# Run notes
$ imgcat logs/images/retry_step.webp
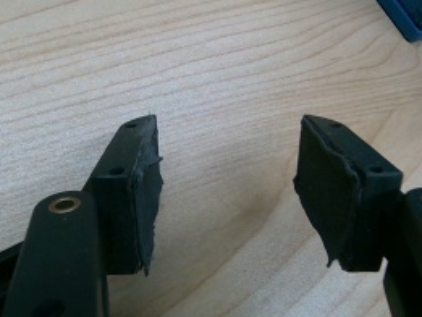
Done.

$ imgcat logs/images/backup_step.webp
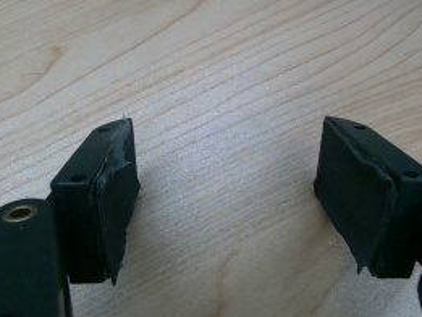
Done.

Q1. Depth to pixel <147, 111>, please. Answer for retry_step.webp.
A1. The depth is 11.9 cm.

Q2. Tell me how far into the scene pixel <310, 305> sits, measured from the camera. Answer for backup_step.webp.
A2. It's about 9.5 cm away.

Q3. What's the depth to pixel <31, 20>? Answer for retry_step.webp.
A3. About 12.0 cm from the camera.

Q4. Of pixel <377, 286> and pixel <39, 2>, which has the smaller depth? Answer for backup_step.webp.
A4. It looks like pixel <377, 286> is nearer.

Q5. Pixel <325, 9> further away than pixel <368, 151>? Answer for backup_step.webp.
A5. yes

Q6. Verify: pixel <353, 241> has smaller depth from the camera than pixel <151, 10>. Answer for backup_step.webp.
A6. yes

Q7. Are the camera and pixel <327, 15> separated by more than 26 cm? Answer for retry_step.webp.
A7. no

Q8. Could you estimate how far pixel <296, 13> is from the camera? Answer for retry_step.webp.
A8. It's 15.9 cm away.

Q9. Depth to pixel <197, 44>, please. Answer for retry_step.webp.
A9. Close to 13.6 cm.

